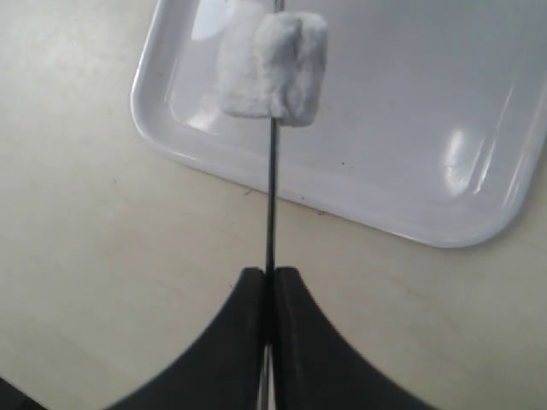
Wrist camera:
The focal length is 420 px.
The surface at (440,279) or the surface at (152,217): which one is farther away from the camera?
the surface at (152,217)
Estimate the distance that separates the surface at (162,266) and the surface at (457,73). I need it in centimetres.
approx. 17.7 centimeters
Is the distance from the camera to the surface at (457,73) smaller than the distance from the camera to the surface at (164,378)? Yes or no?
no
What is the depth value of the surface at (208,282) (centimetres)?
approx. 22.4 centimeters
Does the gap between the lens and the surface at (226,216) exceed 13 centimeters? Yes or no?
yes
